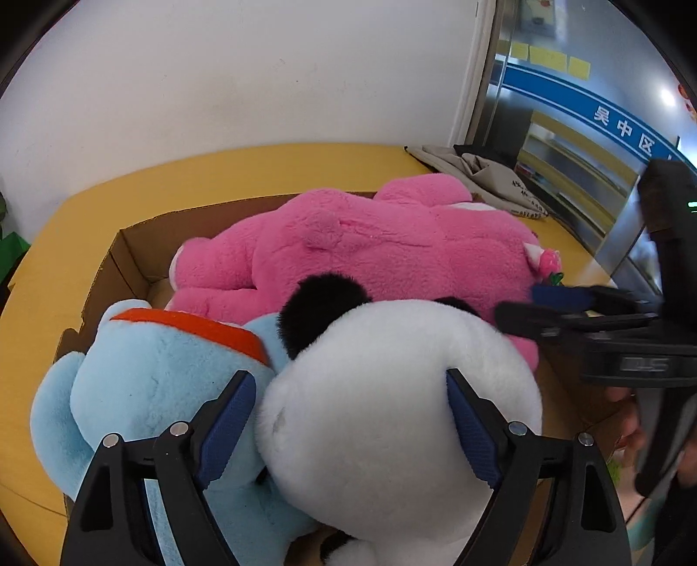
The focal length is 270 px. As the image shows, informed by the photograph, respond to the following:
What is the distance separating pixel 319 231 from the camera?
0.160 metres

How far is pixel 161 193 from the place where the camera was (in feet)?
1.392

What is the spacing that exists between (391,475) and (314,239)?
0.430ft

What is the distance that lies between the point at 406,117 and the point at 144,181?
776mm

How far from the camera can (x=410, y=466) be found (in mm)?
83

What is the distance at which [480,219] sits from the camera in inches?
8.03

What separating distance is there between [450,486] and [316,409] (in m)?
0.062

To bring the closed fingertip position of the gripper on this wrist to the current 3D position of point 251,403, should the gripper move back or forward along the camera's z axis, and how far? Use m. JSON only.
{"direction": "back", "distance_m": 0.024}

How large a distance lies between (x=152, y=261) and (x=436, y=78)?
0.907 m

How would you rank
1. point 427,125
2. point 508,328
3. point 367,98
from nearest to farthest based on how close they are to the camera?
1. point 508,328
2. point 367,98
3. point 427,125

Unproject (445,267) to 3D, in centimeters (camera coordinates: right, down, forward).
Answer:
(7.6, -2.4, 19.1)

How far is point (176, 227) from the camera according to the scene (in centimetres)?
22.2

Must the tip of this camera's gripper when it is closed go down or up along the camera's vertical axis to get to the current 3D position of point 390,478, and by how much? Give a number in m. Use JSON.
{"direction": "down", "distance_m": 0.030}

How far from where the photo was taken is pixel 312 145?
66.2 centimetres

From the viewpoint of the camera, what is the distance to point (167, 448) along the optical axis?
58mm

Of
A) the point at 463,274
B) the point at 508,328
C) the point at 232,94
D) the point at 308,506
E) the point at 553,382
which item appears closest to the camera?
the point at 308,506

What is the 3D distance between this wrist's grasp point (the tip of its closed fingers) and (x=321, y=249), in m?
0.072

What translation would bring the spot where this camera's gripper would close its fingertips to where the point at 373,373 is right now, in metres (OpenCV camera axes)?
(0.011, -0.008, -0.033)

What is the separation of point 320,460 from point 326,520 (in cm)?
3.2

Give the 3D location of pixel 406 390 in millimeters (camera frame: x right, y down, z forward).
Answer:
(24, 34, 95)

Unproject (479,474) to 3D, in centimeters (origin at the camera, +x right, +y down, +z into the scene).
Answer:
(4.5, 5.8, 6.7)

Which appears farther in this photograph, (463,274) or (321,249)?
(463,274)

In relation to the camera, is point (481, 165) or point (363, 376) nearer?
point (363, 376)

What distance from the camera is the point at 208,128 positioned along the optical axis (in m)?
0.538

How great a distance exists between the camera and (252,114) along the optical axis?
560 millimetres

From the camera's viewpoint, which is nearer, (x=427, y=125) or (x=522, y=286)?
(x=522, y=286)

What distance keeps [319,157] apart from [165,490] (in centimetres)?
67.8
